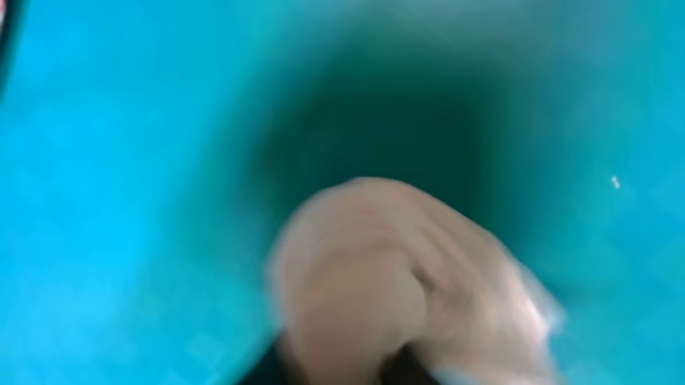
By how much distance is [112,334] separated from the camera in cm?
12.8

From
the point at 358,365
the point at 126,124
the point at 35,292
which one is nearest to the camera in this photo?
the point at 358,365

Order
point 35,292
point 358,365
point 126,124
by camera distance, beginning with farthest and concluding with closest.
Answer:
point 35,292
point 126,124
point 358,365

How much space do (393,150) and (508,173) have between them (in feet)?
0.09

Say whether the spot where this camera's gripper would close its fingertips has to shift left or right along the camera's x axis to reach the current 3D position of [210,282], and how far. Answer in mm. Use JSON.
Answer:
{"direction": "left", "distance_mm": 41}

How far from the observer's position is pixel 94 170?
10.8cm

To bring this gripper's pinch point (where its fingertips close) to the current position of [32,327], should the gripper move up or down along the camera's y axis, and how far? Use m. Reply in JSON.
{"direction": "down", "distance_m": 0.019}

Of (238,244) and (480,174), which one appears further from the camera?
(238,244)

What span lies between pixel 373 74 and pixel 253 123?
34 mm

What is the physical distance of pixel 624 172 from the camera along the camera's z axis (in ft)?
0.27

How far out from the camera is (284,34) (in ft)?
0.28

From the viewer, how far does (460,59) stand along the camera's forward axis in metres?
0.08

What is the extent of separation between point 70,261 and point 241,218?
0.234 feet

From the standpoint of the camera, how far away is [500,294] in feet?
0.29

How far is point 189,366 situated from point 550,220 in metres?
0.13

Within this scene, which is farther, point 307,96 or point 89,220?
point 89,220

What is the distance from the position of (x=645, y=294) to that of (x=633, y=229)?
0.02 metres

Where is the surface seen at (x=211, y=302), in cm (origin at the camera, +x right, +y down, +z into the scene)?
(-4.2, 3.7, 11.4)

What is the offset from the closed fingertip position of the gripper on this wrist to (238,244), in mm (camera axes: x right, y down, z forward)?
(-30, -19, 9)

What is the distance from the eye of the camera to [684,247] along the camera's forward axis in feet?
0.27

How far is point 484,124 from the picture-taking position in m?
0.08

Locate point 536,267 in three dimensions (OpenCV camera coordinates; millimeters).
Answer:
(49, 19, 87)

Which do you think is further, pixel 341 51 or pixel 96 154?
pixel 96 154

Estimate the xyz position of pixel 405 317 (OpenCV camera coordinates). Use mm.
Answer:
(17, 32, 88)

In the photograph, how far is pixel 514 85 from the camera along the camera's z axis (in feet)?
0.26

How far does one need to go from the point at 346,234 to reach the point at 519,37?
61 mm

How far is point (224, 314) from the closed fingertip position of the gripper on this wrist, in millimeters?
43
